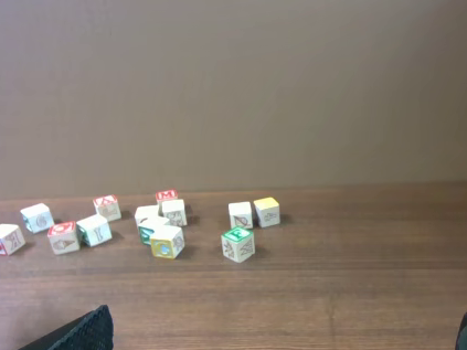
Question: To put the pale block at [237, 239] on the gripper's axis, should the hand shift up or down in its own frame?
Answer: Down

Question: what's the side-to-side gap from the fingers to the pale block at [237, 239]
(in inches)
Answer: Left by 2.3 in

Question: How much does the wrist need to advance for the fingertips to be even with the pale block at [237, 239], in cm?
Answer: ~30.1 cm

